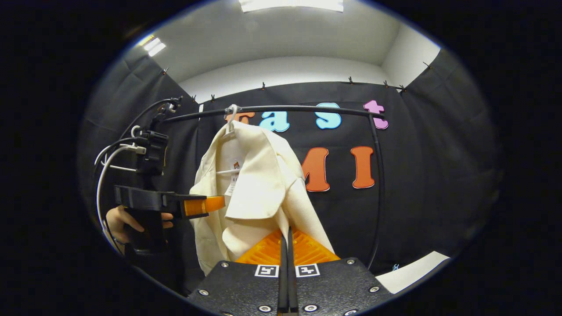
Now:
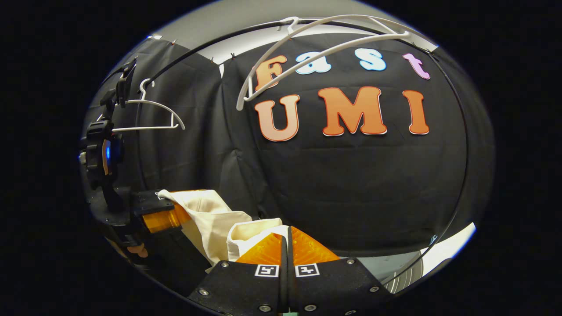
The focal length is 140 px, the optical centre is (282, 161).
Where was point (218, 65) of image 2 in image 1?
[199, 105]
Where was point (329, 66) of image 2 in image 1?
[288, 125]
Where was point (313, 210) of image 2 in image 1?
hidden
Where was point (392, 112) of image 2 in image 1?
[338, 170]
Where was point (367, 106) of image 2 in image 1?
[313, 166]
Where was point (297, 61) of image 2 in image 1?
[262, 117]
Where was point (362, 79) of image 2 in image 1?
[314, 139]
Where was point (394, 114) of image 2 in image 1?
[340, 172]
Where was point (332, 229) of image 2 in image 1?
hidden
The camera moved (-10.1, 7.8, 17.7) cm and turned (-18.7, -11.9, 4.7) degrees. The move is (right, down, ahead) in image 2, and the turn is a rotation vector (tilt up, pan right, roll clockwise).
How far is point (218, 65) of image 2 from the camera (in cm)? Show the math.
Same point in image 1: (199, 105)
Lens distortion: too large to triangulate
Depth ≈ 93.4 cm
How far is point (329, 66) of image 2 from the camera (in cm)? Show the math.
Same point in image 1: (288, 125)
Lens distortion: too large to triangulate
Depth ≈ 65.9 cm
